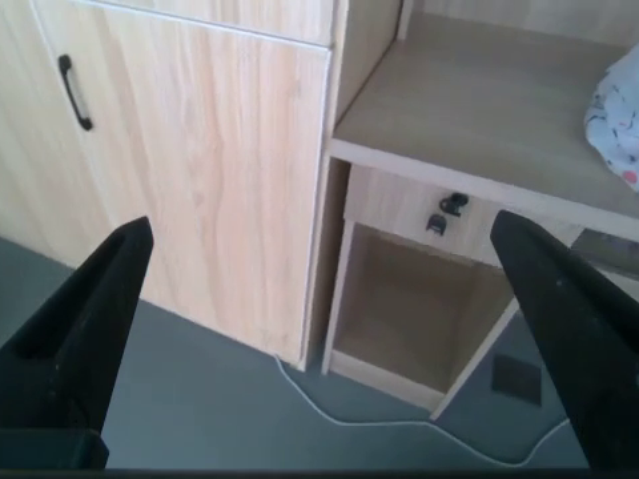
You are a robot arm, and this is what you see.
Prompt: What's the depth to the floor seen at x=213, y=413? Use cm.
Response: 93 cm

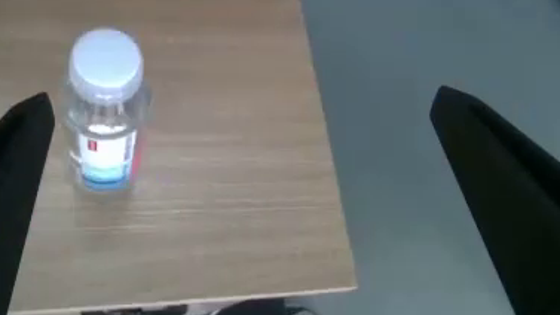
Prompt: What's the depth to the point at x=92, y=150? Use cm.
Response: 30 cm

